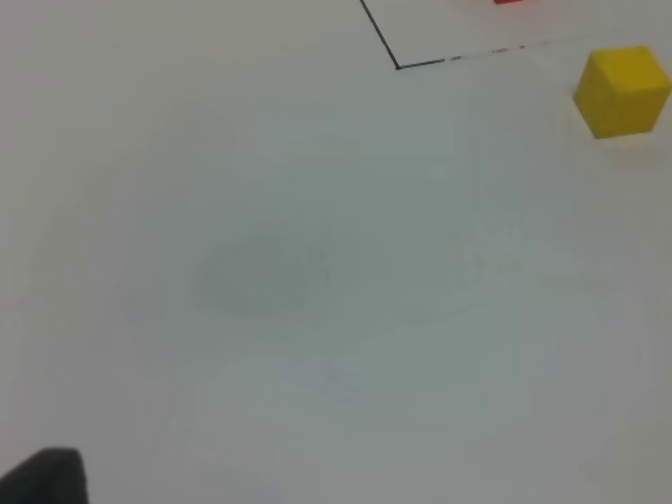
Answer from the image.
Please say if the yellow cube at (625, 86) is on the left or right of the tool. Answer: Right.
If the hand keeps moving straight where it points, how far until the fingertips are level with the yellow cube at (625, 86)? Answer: 0.390 m.
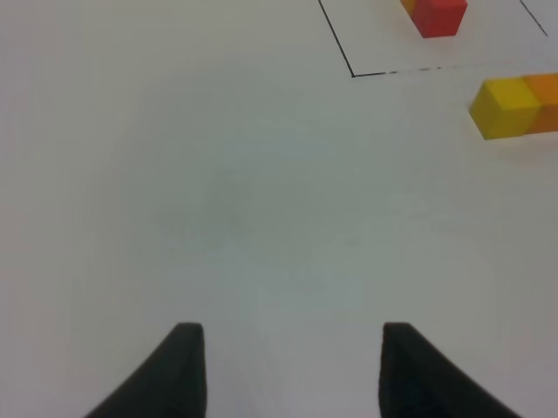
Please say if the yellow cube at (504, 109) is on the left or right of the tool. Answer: Right.
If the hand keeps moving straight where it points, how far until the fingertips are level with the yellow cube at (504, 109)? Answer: 0.370 m.
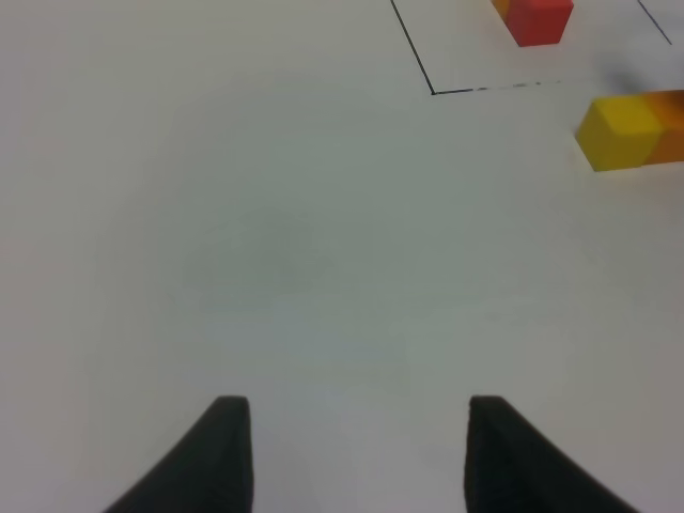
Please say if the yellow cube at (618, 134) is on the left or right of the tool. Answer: Right.
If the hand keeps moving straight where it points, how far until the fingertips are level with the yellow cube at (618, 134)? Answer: 0.370 m.
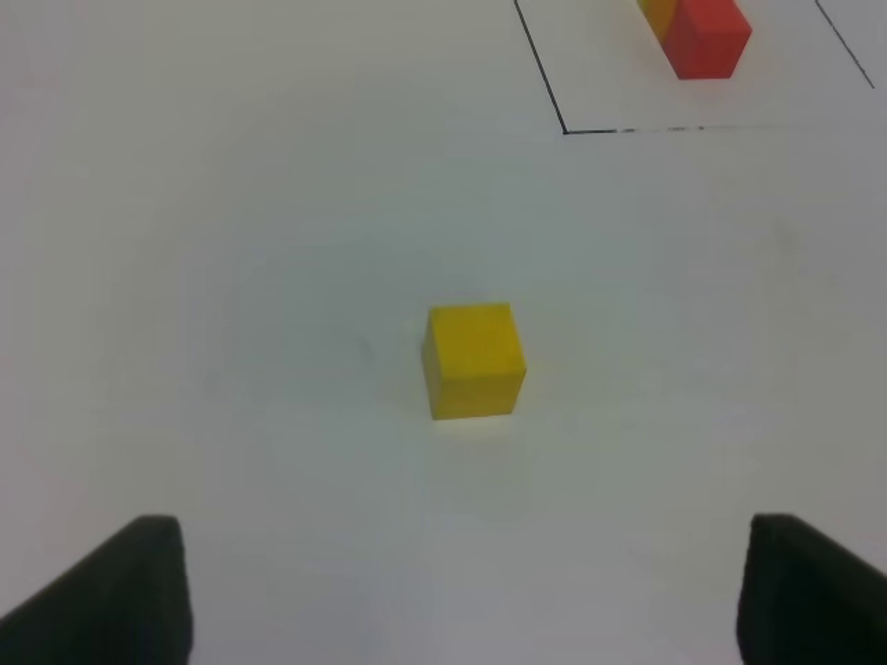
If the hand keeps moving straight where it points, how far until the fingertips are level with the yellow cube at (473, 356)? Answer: 0.240 m.
